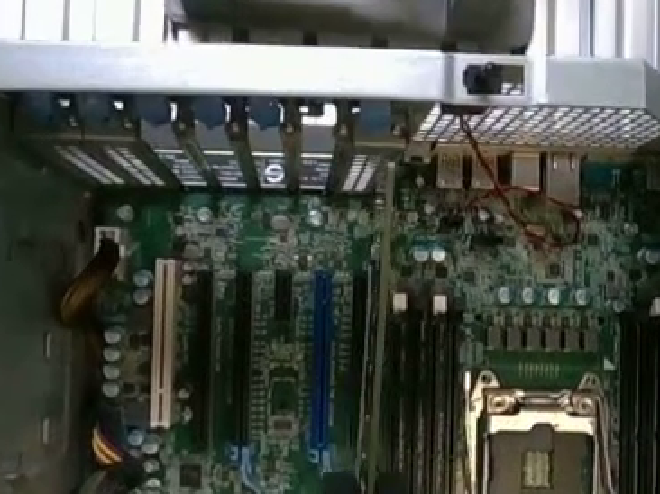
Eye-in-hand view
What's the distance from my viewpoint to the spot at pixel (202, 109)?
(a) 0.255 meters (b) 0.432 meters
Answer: a
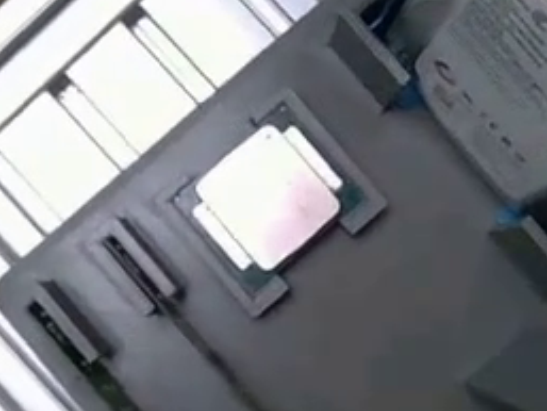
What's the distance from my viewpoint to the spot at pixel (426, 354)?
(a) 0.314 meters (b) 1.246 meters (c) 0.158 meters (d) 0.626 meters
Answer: a
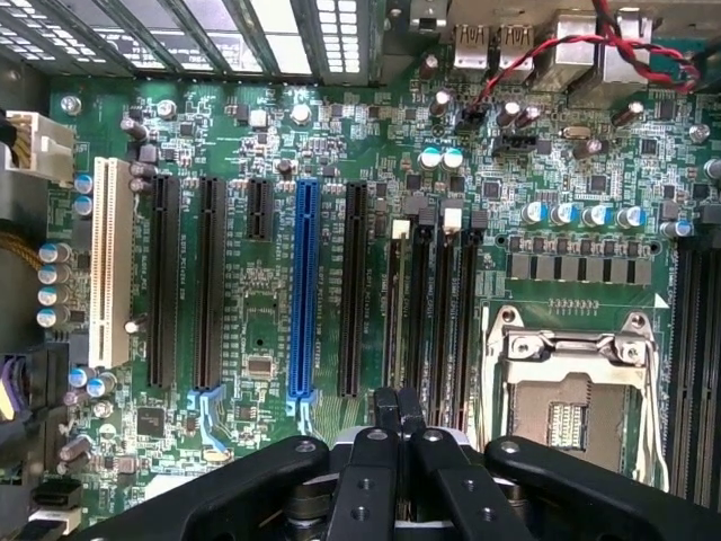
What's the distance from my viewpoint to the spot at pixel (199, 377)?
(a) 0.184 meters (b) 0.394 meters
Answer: a
